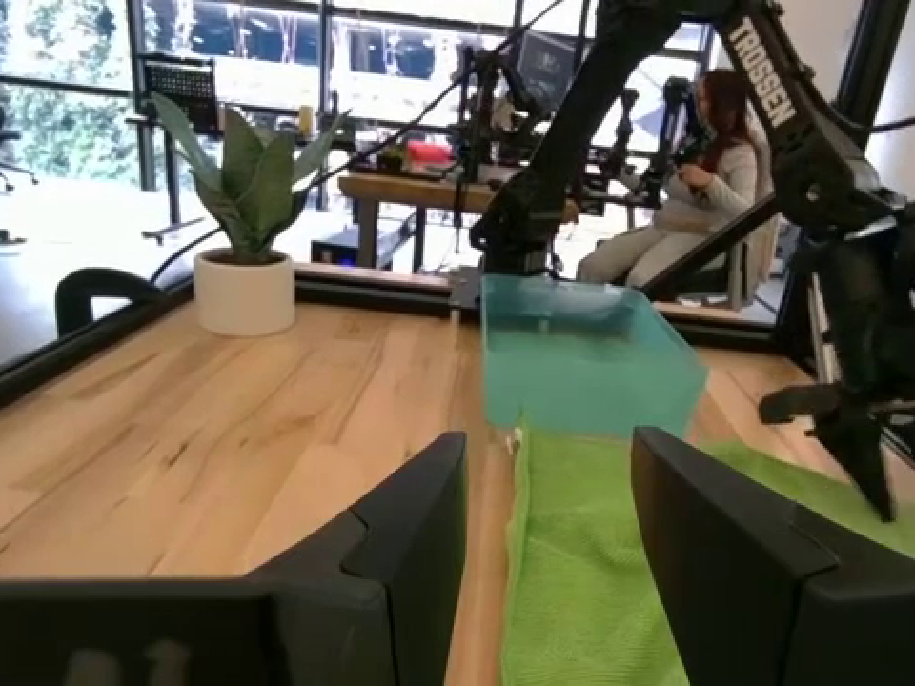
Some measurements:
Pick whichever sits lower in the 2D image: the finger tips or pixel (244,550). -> Pixel (244,550).
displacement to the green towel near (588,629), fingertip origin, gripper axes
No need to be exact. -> 0.04 m to the right; 0.18 m down; 0.14 m forward.
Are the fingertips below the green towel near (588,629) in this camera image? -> No.
